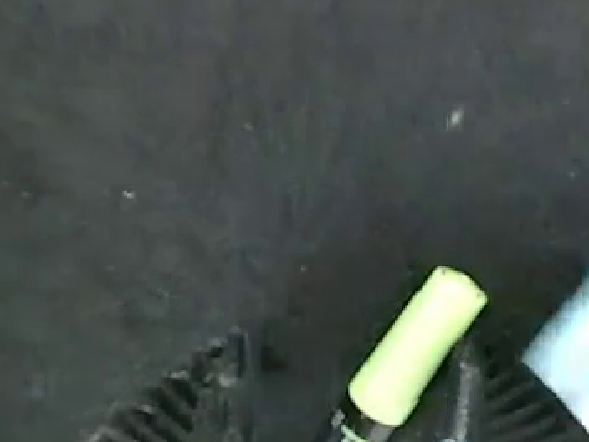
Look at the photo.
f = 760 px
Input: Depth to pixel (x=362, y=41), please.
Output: 0.112 meters
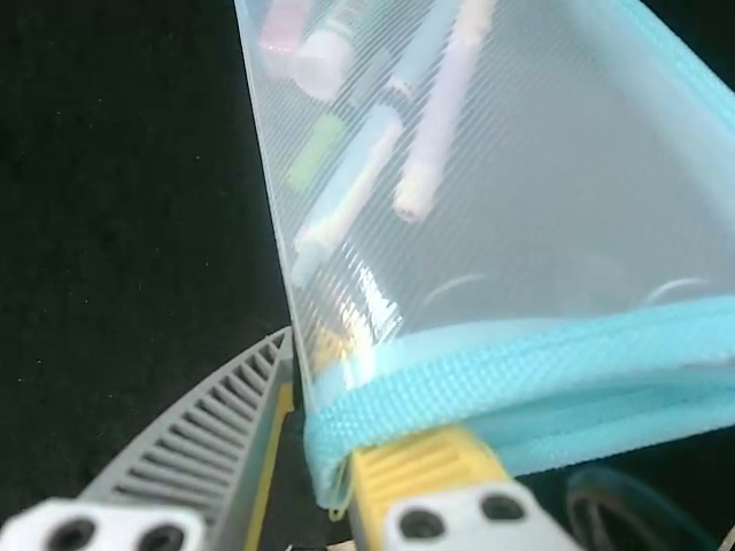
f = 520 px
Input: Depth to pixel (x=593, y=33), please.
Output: 0.183 meters
